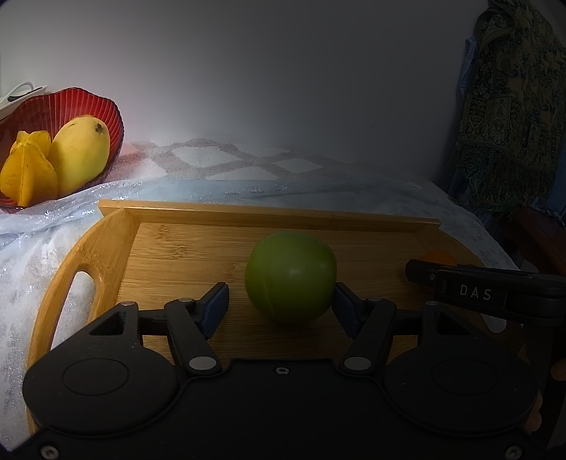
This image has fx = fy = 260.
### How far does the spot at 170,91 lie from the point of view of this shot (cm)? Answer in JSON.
{"answer_cm": 41.7}

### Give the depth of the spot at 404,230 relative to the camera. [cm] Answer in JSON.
{"answer_cm": 28.8}

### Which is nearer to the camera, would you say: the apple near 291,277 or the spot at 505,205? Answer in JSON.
{"answer": "apple near 291,277"}

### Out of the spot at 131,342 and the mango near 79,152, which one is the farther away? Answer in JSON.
{"answer": "mango near 79,152"}

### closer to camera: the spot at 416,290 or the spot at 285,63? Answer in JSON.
{"answer": "spot at 416,290"}

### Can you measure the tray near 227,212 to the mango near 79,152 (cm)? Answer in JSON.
{"answer_cm": 17.6}

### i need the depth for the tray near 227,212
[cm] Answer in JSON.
{"answer_cm": 23.3}

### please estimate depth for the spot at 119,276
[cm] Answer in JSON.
{"answer_cm": 17.0}

